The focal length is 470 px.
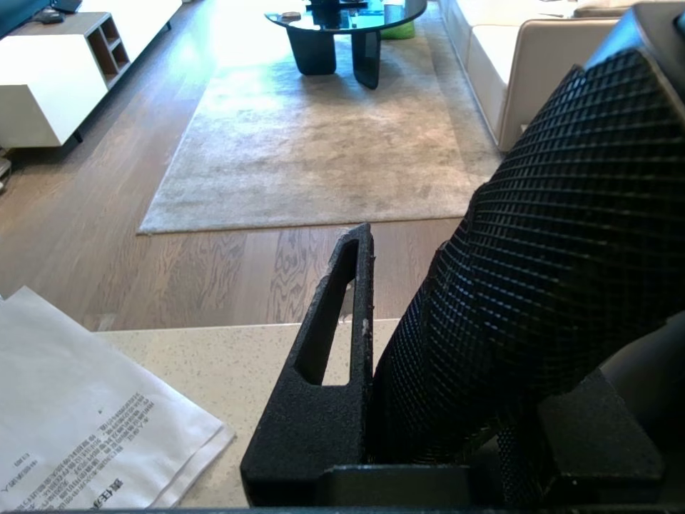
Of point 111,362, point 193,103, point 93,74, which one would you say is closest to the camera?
point 111,362

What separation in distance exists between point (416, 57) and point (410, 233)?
5.647 feet

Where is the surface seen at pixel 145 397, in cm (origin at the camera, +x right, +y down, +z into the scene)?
(-19.0, 13.6, 45.5)

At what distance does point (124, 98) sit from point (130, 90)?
0.104 m

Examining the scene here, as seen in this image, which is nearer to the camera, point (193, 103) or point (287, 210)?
point (287, 210)

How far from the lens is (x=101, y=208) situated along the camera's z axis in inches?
82.95

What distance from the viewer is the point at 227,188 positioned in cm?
214.9

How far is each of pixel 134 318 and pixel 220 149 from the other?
3.476 ft

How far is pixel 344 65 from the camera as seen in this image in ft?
9.715

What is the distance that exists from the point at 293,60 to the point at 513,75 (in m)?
1.820

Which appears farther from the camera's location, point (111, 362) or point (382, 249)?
point (382, 249)

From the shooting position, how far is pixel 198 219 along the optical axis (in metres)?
2.008

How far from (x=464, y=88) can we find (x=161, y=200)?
1.795 m

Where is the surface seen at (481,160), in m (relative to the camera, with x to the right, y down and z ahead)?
(0.666, -0.468, 2.156)

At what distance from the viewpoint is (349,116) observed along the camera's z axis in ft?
8.363

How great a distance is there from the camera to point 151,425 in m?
0.433

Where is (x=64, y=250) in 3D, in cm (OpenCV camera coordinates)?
(-112.0, -2.4, 193.1)

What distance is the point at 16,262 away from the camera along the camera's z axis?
1.899m

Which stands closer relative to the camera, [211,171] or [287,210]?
[287,210]

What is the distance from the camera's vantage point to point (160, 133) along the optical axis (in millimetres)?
2527

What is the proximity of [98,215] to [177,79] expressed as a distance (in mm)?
1297

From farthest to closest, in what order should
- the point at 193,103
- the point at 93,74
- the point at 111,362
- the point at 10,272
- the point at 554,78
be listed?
the point at 193,103
the point at 93,74
the point at 10,272
the point at 554,78
the point at 111,362

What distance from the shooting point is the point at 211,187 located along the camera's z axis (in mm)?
2165
